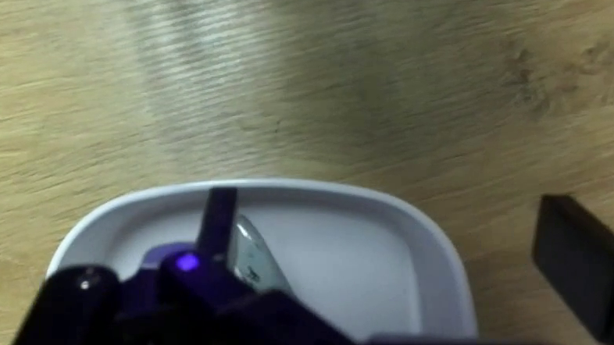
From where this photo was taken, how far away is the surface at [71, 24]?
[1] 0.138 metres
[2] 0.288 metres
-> [2] 0.288 metres
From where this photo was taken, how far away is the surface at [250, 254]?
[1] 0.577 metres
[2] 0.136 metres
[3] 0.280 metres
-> [3] 0.280 metres
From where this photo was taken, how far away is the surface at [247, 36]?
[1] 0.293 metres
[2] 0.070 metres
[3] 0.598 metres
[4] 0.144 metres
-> [1] 0.293 metres
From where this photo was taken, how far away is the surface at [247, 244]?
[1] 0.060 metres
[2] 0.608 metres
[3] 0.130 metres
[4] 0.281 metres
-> [4] 0.281 metres
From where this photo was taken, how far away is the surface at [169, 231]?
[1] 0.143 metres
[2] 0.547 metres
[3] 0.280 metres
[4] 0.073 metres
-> [3] 0.280 metres
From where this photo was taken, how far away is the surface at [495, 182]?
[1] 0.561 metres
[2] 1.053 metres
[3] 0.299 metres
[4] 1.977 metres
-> [3] 0.299 metres
